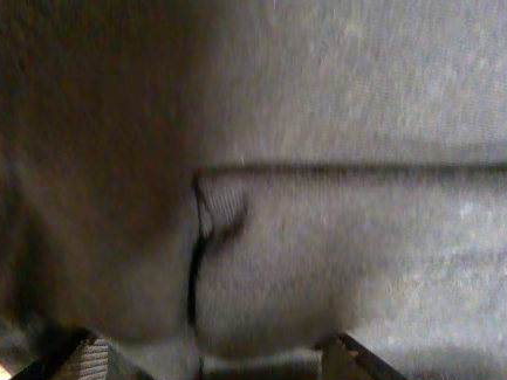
What left/right and up/down correction puts the cloth at (376, 122) dead ahead of the jaws in cm? Number only. Count right and down as positive. 3.4, -5.4
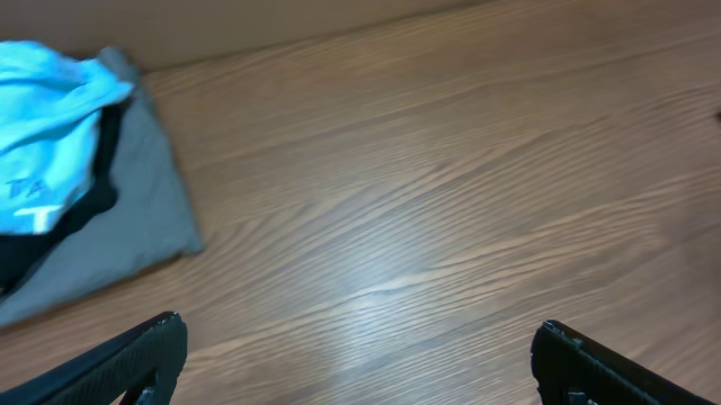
What left/right and up/down correction puts the cloth at (59, 89) dead ahead of the jaws in cm? Number only. Use signs: + is right and down. -28.7, -1.9
